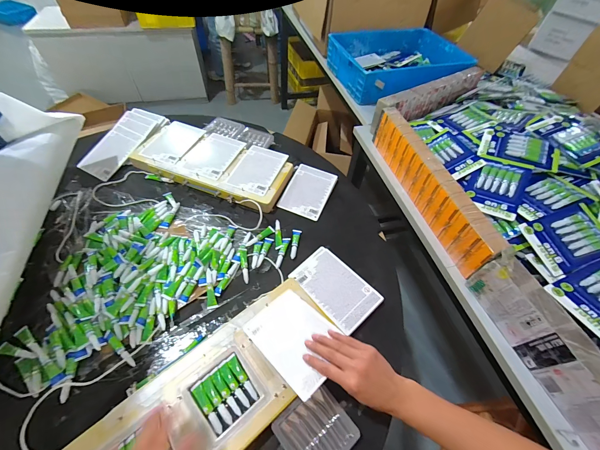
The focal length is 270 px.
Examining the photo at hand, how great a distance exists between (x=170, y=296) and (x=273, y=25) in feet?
6.828

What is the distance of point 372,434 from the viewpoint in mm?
447

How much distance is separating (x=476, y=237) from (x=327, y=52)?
1.026 m

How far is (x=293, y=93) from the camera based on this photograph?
2532 mm

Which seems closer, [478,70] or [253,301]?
[253,301]

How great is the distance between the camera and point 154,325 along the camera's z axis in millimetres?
509

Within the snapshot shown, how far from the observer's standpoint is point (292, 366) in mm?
417

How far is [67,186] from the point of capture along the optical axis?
2.280 feet

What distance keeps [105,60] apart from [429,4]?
2.139m

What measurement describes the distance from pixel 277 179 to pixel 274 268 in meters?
0.250

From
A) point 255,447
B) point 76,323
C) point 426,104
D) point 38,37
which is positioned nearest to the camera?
point 255,447

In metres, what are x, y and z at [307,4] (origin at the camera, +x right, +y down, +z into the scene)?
(0.040, -1.160, 1.413)

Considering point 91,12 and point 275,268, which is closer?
point 275,268

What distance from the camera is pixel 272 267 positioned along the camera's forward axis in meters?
0.606

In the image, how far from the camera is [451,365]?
126.7 cm

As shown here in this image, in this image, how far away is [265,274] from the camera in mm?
597

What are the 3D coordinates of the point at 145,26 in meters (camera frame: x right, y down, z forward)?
(-1.055, -1.352, 1.835)

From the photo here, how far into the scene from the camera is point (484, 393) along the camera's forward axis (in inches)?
44.51

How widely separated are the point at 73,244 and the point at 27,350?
0.733 ft

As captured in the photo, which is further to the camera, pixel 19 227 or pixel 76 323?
pixel 76 323

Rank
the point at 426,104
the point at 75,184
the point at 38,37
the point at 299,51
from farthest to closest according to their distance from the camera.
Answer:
1. the point at 299,51
2. the point at 38,37
3. the point at 426,104
4. the point at 75,184

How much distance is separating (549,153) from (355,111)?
24.05 inches

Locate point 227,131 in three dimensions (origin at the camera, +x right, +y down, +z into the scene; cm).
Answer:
(-23.2, -29.9, 85.9)
